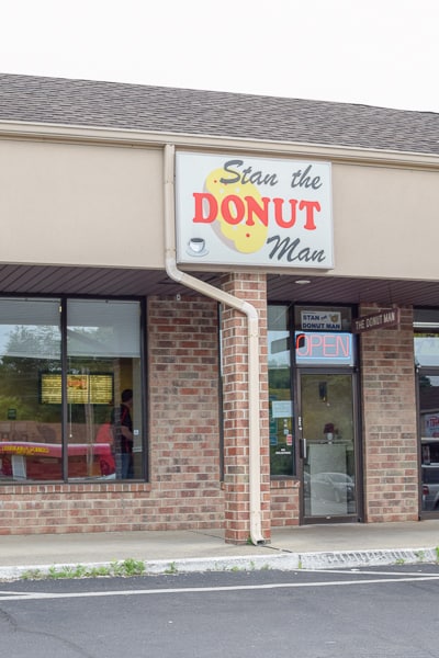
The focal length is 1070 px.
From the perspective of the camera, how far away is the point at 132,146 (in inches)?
465

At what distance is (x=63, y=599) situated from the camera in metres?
8.86

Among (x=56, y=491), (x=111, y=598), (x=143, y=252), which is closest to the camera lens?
(x=111, y=598)

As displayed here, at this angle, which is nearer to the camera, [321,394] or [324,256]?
[324,256]

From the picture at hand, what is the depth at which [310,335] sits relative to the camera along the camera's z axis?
606 inches

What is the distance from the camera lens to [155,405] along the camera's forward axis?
14516 millimetres

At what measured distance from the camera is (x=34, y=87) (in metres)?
14.9

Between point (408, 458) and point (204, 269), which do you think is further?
point (408, 458)

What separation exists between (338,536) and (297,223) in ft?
12.8

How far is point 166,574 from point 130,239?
3659mm

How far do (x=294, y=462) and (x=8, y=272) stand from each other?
5052 mm

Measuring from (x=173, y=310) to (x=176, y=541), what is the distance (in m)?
3.41

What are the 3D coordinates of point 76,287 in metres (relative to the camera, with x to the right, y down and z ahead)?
(-1.86, -0.53, 13.85)

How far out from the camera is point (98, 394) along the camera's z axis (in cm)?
1445

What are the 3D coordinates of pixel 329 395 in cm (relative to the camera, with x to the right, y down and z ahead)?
(159, 96, 1543)

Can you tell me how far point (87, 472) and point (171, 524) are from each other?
133 centimetres

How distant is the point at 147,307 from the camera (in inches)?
577

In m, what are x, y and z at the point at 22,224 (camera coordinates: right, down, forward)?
(-2.10, -1.12, 11.38)

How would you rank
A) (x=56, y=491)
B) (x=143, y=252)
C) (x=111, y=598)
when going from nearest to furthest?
1. (x=111, y=598)
2. (x=143, y=252)
3. (x=56, y=491)

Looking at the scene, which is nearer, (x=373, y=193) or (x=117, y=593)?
(x=117, y=593)

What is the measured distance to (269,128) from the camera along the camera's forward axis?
1423 centimetres

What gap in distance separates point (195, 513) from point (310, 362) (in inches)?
107

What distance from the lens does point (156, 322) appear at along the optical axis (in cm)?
1466
